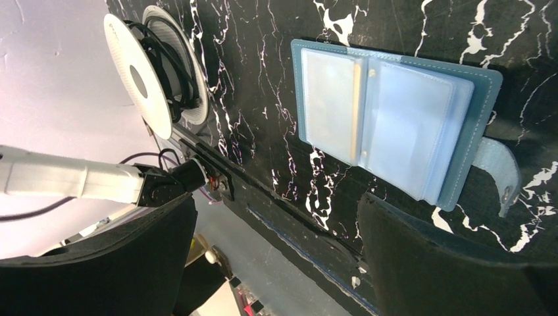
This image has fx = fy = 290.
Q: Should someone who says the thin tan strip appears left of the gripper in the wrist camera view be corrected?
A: yes
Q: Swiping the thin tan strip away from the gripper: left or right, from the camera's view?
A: right
